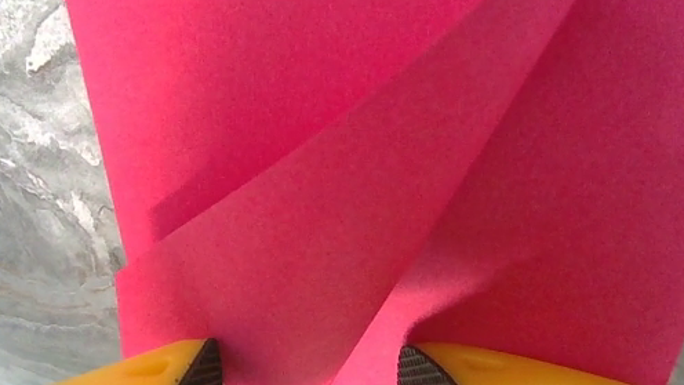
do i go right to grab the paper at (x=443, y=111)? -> yes
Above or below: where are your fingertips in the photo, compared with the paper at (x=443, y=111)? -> below
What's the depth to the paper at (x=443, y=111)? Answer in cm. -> 6.4 cm
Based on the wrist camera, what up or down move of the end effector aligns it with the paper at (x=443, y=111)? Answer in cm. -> up 4.9 cm
